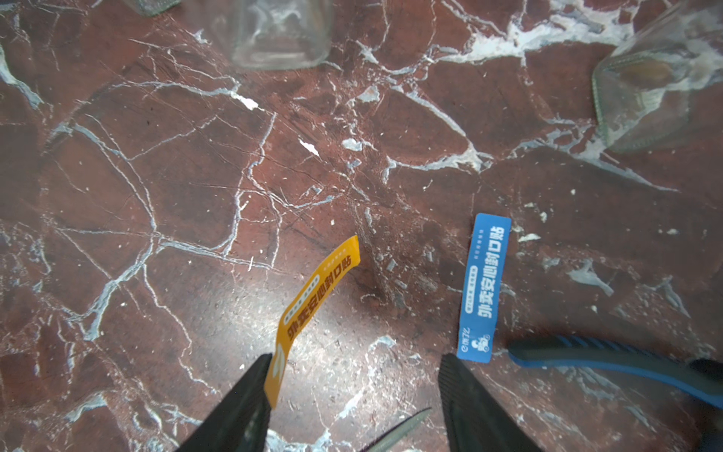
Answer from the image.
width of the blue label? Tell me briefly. Looks like 2.0cm.
